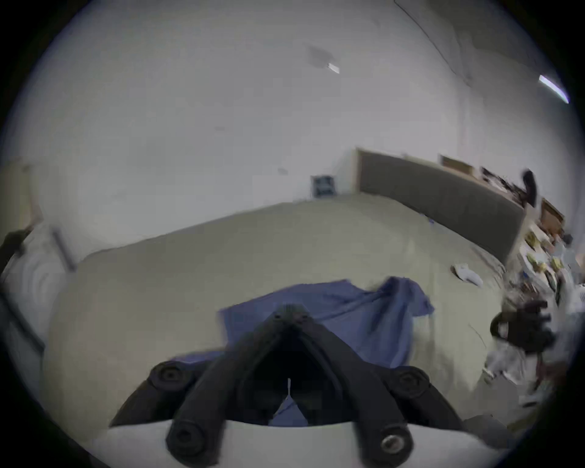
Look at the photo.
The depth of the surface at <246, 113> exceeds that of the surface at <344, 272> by 23.4 centimetres.
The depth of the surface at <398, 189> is 93.4 centimetres.
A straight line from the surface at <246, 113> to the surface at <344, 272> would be 91.4 centimetres long.
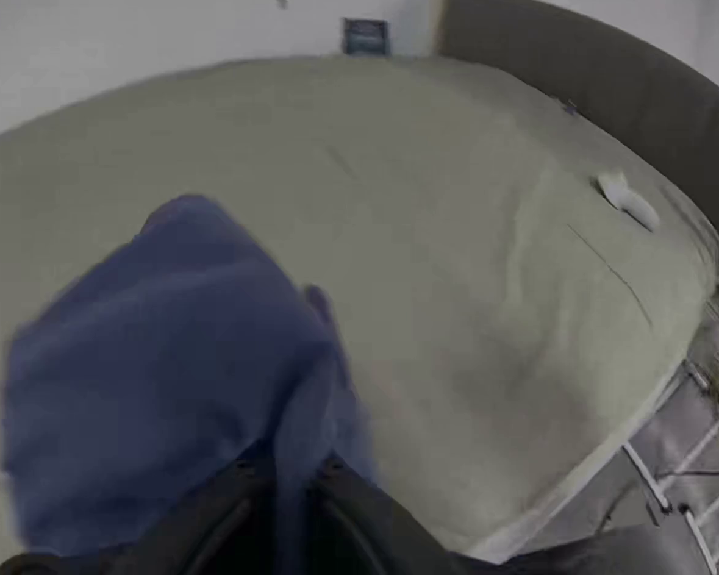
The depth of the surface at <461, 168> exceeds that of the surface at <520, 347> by 18.4 centimetres.
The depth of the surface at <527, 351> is 26.6 centimetres.
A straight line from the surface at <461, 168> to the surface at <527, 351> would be 28.2 centimetres long.
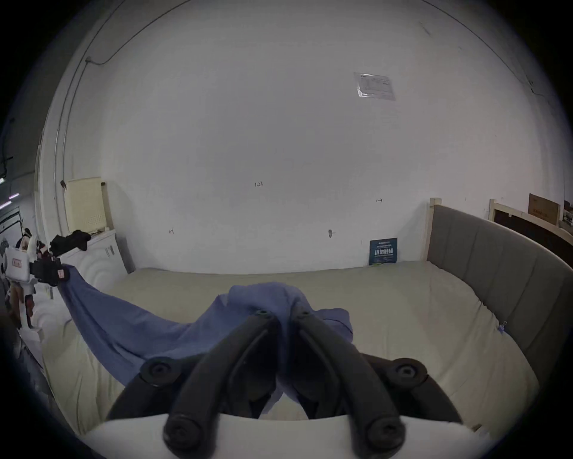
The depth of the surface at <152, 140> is 79.6 centimetres.
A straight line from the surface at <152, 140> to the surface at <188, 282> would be 96.5 centimetres long.
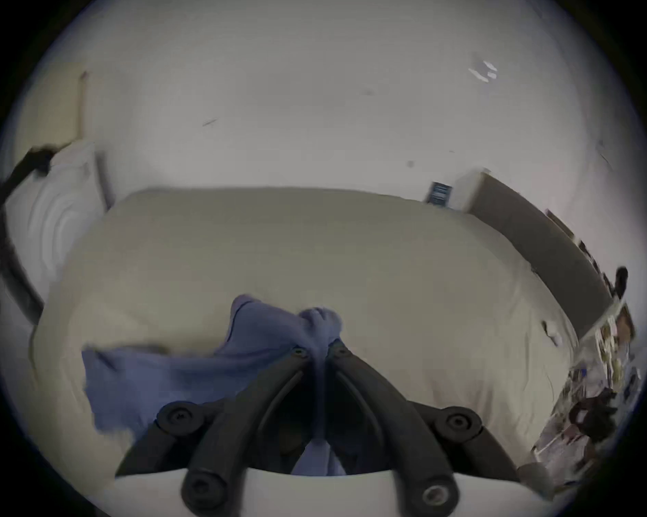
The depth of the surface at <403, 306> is 40.6 centimetres.
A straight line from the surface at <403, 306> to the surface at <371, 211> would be 48.4 centimetres long.
